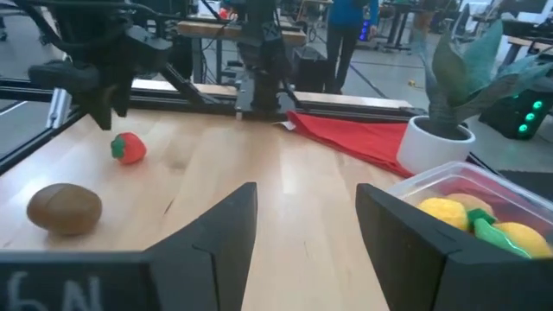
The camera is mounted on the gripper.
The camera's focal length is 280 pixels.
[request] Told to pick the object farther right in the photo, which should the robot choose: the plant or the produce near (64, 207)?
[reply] the plant
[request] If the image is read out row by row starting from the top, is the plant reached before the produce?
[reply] yes
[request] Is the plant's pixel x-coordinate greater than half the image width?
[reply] yes
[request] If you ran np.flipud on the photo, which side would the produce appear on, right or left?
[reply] left
